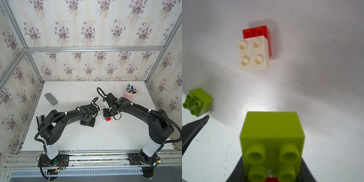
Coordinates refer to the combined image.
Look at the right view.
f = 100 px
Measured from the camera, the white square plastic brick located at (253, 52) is 4 inches away.
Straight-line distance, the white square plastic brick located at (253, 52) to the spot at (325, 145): 6 inches.
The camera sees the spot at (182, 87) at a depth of 7 inches.
